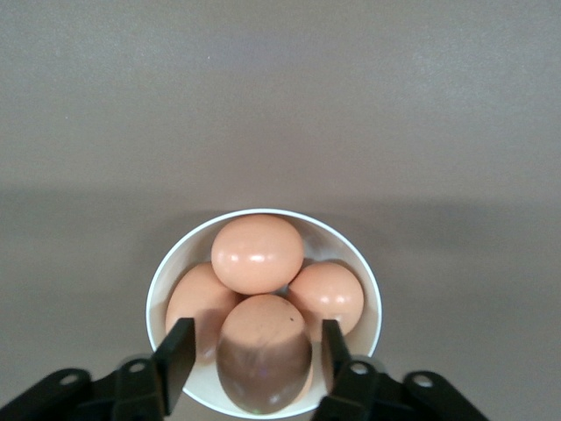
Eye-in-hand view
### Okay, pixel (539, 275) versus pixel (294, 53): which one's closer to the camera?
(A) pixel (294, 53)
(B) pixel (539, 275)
A

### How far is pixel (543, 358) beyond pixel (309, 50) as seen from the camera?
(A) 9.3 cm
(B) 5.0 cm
B

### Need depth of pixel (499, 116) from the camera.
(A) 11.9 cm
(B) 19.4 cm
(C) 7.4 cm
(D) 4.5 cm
B

